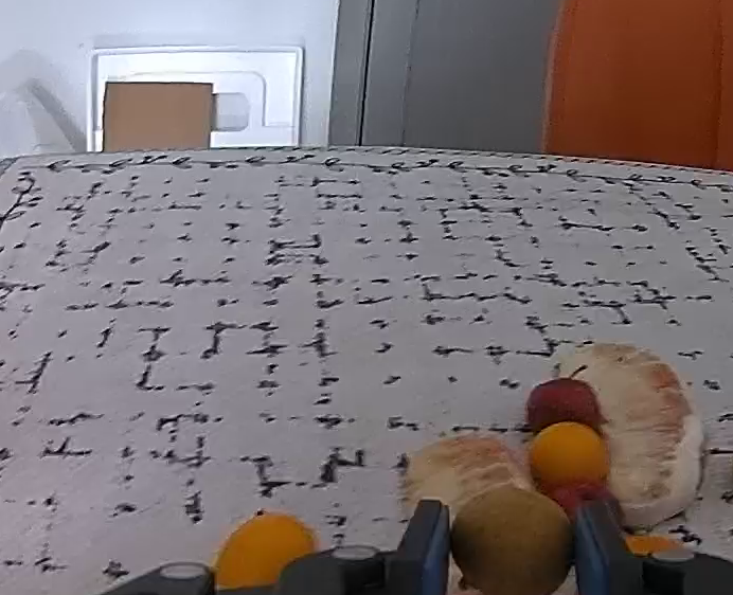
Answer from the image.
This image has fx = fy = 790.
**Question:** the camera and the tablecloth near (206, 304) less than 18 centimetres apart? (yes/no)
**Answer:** No.

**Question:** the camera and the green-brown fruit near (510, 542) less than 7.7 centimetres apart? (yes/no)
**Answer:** No.

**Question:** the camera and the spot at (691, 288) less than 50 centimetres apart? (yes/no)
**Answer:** Yes.

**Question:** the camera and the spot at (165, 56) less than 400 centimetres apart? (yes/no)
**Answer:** Yes.

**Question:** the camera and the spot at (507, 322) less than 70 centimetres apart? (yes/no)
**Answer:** Yes.

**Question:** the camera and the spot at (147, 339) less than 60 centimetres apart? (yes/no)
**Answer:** Yes.

